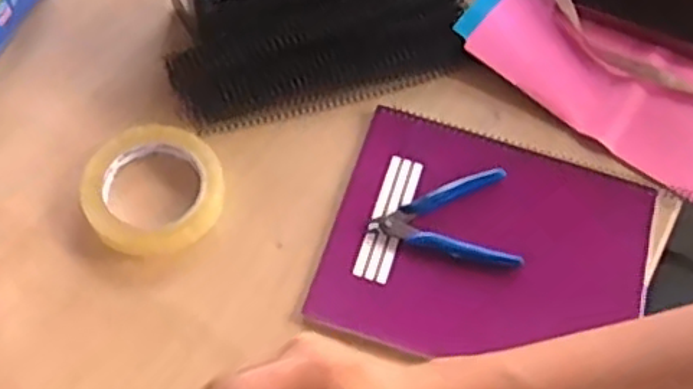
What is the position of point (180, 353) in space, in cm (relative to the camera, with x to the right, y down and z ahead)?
(-11.9, 11.5, 59.9)

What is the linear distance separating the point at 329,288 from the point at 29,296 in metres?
0.222

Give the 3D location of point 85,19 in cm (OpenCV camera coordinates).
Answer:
(-24.0, -16.2, 75.4)

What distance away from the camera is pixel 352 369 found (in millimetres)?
374

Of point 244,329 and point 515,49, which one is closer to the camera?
point 244,329

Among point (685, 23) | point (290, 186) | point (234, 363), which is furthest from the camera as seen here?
point (685, 23)

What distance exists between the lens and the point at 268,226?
65.0 centimetres

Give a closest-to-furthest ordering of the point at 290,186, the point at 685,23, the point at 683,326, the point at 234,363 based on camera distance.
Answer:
the point at 683,326 → the point at 234,363 → the point at 290,186 → the point at 685,23

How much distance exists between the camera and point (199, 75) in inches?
27.00

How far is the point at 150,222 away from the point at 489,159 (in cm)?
28.2

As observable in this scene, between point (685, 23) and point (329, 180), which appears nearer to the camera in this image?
point (329, 180)

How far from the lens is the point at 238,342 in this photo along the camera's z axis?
0.607 m

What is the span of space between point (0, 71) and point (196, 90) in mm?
184

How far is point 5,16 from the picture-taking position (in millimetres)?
668

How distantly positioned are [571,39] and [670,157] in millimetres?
147

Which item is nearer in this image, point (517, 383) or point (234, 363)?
point (517, 383)

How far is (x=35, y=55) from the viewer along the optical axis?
0.737 metres

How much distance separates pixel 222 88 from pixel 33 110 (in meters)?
0.162

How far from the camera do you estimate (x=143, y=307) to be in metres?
0.615

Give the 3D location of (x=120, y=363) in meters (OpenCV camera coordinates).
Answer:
(-0.161, 0.121, 0.595)

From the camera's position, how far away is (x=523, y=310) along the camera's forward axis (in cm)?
62.4

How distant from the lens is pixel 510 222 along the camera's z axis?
657 millimetres

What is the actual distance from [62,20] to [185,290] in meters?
0.301
